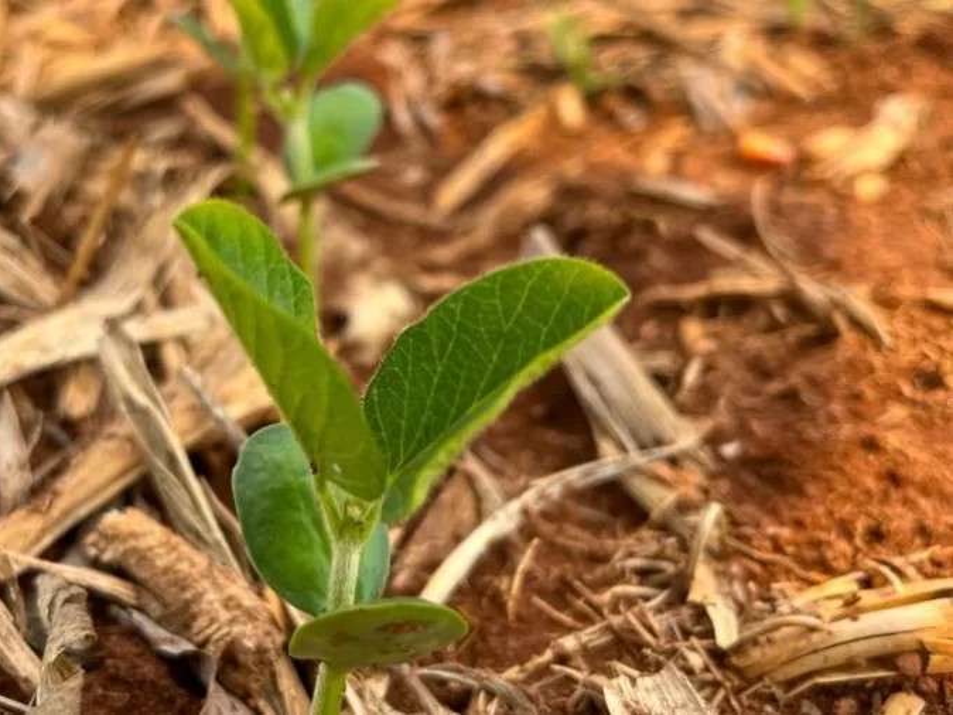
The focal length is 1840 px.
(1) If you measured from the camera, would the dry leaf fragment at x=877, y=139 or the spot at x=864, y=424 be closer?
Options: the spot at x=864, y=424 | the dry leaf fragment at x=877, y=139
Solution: the spot at x=864, y=424
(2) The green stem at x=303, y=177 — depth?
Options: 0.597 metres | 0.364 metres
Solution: 0.364 metres
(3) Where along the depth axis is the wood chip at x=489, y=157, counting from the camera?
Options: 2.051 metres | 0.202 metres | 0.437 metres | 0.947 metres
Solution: 0.437 metres
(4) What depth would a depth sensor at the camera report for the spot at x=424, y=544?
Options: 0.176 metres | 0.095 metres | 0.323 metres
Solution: 0.323 metres
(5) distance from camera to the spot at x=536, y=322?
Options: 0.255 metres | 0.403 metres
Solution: 0.255 metres
